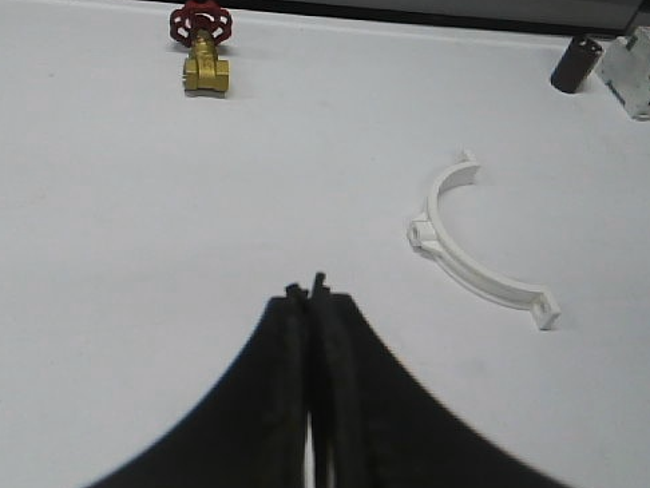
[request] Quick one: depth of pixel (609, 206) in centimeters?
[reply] 53.3 cm or so.
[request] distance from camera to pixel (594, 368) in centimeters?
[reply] I'd estimate 42.6 cm.
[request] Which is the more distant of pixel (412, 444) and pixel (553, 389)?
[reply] Probably pixel (553, 389).
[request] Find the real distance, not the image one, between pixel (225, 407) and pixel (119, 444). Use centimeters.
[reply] My estimate is 27.0 cm.
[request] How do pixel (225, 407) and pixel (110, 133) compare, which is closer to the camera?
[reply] That would be pixel (225, 407).
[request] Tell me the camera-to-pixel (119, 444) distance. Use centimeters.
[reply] About 32.9 cm from the camera.
